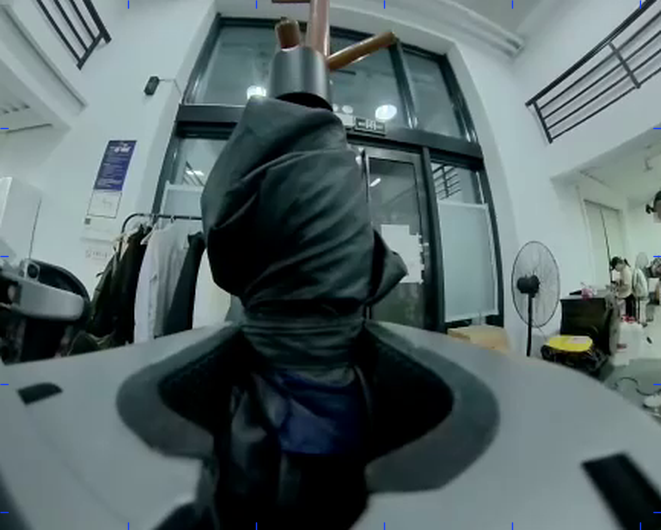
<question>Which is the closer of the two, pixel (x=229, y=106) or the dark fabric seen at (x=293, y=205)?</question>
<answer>dark fabric seen at (x=293, y=205)</answer>
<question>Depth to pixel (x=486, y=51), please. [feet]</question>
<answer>7.9</answer>
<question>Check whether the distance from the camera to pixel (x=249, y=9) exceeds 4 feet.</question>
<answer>Yes</answer>
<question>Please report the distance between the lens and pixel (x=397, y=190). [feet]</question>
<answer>7.0</answer>
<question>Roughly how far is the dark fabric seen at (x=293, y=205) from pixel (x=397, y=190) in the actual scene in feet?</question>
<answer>7.5</answer>
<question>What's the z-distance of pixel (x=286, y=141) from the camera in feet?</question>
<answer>0.3</answer>
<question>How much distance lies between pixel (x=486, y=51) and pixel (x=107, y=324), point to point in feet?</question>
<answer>18.5</answer>
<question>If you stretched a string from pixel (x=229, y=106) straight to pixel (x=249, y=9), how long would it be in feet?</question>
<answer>5.6</answer>
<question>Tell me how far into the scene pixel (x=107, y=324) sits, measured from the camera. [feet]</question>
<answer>3.4</answer>
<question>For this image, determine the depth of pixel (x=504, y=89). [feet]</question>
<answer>7.7</answer>
